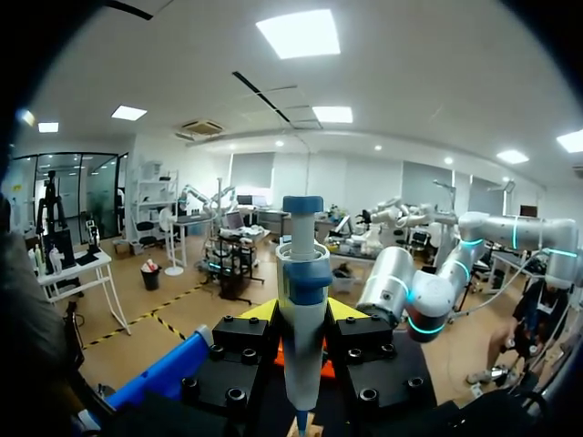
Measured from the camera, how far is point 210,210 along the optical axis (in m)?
2.599

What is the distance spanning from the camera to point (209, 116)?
2.767 meters

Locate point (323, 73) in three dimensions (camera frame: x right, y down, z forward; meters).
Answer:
(0.248, -1.668, 1.584)

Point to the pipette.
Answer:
(303,291)

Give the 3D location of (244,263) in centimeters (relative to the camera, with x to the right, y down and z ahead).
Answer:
(-85.2, 54.6, 281.8)

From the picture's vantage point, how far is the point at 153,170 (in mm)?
3273

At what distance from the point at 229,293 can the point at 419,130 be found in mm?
3900

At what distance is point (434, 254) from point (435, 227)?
82.5cm

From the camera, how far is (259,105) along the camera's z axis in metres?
2.507

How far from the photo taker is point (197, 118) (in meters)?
2.801

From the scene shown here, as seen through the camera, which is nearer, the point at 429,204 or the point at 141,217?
the point at 429,204

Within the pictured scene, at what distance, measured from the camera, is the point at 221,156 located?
5833 mm

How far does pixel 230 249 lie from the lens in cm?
277.4

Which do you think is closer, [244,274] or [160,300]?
[160,300]

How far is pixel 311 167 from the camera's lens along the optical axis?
5.312m

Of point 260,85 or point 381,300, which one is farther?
point 260,85

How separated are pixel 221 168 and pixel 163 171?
2.344 metres

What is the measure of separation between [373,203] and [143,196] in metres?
5.778
